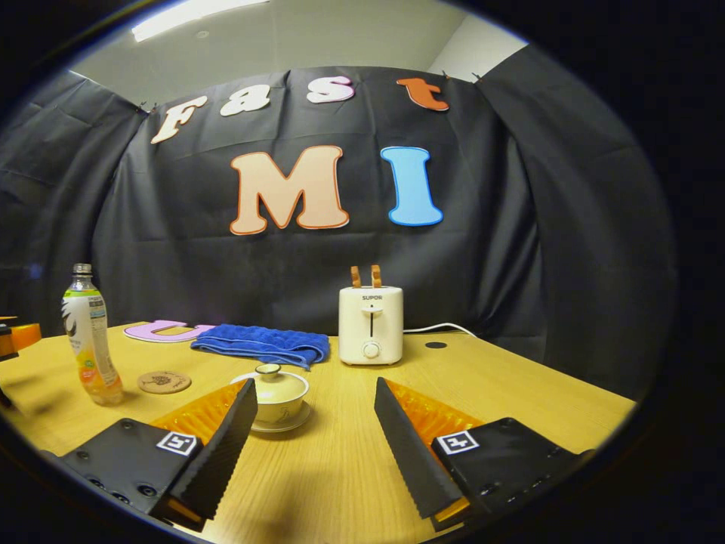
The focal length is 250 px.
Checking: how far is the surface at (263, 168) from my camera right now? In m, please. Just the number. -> 0.713
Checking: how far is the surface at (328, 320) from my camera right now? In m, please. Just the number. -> 0.758
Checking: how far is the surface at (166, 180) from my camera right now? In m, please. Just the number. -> 0.721
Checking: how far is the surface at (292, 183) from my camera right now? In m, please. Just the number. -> 0.717
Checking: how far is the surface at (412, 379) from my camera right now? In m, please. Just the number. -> 0.405
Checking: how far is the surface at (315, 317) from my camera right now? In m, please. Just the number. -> 0.756
